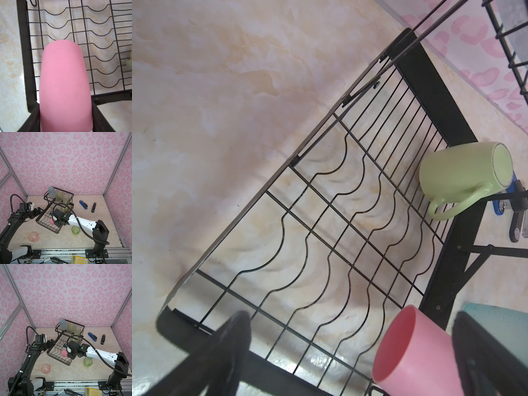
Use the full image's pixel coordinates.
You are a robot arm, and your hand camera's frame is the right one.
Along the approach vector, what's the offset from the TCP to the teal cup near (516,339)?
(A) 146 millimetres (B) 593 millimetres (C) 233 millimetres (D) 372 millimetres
(A) 146 millimetres
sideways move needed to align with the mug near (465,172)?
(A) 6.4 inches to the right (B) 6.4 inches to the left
(A) 6.4 inches to the right
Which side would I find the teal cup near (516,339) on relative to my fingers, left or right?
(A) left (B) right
(B) right
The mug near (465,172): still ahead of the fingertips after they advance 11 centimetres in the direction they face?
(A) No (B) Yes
(B) Yes
